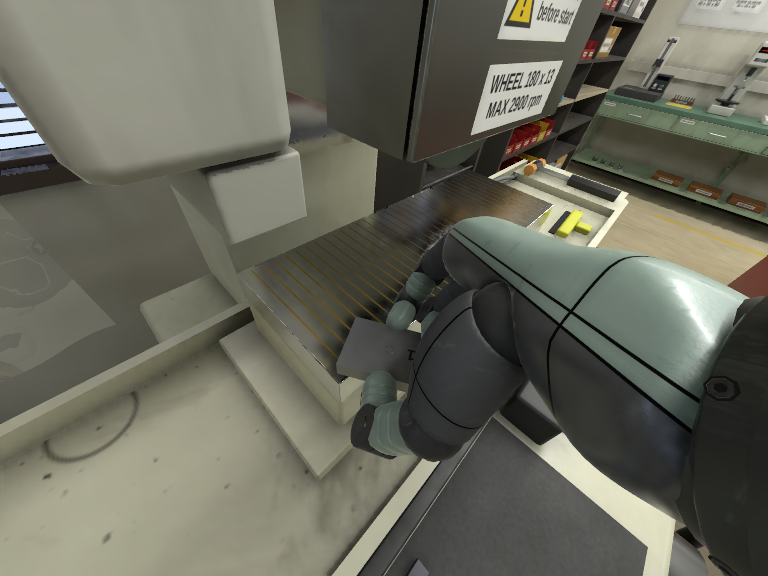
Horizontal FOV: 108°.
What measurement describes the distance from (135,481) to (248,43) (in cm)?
32.2

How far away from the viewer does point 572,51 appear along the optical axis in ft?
0.82

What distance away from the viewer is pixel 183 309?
1.912ft

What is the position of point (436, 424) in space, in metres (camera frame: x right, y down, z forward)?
(0.019, 0.049, 0.101)

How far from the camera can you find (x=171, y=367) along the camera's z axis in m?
0.30

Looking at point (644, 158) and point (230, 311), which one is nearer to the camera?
point (230, 311)

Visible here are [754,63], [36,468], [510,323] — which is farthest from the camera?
[754,63]

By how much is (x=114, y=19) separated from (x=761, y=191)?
4.81 metres

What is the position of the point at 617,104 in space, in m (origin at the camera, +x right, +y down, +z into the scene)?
(2.313, -1.818, 2.783)

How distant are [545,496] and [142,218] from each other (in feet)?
3.40

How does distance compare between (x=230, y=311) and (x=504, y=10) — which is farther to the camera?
(x=230, y=311)

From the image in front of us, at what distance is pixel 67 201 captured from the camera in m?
0.65

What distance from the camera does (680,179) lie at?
9.477 feet

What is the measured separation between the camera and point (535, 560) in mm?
265

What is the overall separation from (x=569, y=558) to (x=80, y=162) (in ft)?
1.44

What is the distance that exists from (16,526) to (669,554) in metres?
0.57

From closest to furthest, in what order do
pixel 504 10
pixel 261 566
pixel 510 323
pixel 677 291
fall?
pixel 677 291 → pixel 510 323 → pixel 504 10 → pixel 261 566

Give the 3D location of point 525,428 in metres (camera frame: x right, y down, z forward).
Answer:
(0.169, 0.168, 0.336)

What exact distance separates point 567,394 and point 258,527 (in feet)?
0.87

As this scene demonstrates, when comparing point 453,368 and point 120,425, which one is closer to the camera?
point 453,368

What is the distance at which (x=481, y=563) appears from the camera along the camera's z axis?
0.855 ft

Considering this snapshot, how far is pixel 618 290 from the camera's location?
6.2 centimetres

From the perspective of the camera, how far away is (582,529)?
0.935ft
